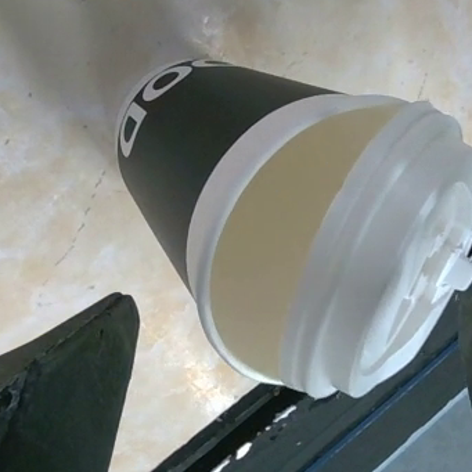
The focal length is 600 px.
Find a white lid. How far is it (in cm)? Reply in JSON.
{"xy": [386, 271], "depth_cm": 14.2}
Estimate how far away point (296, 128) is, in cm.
14.4
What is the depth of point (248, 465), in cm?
36.1
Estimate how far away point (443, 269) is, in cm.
16.9
